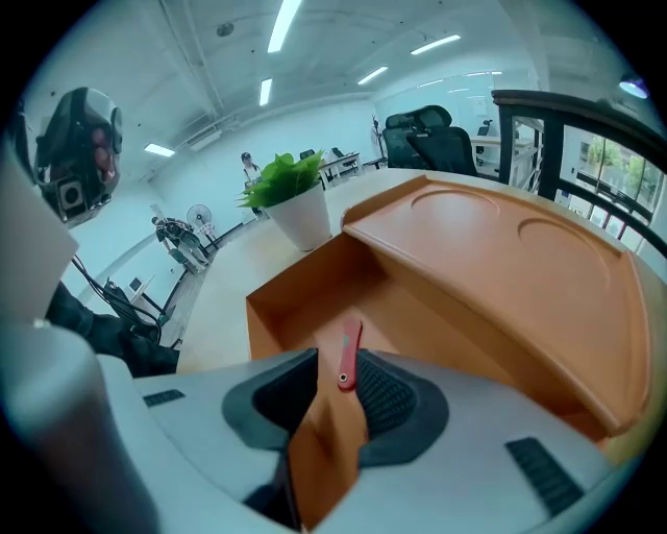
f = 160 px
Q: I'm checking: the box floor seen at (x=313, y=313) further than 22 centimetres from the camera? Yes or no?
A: no
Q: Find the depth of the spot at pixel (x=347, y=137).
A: 417.9 centimetres
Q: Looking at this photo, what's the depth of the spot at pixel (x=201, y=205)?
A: 355.7 centimetres
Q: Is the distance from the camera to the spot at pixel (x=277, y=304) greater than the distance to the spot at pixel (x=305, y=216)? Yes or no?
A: no
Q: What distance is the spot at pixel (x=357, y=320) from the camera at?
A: 14.7 centimetres
